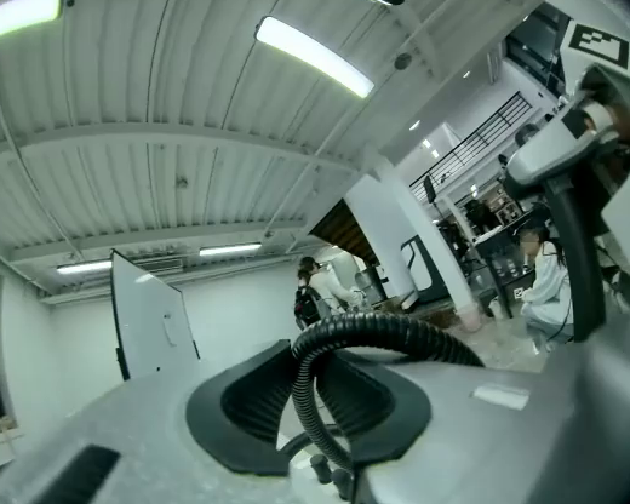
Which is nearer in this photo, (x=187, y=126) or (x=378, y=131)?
(x=187, y=126)

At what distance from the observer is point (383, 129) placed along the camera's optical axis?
7.437 feet

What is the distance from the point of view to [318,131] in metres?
1.980

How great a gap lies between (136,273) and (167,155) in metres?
1.292

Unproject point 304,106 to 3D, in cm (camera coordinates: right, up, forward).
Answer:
(-8.1, 152.6, 161.8)

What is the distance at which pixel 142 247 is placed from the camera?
2330 mm

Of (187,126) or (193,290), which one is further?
(193,290)

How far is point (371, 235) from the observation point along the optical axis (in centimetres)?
317.3

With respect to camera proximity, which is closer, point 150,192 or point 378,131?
point 150,192

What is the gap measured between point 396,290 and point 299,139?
2.637 metres

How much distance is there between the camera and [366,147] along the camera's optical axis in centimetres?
249.6

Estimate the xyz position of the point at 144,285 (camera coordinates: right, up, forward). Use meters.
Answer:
(-1.253, -0.249, 1.024)

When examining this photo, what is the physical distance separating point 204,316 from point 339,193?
365.1cm

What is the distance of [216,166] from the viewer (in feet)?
6.070

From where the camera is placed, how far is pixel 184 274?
315.7cm

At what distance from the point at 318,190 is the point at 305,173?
66.7cm

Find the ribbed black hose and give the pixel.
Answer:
[377, 324]

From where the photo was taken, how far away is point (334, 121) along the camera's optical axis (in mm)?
1935
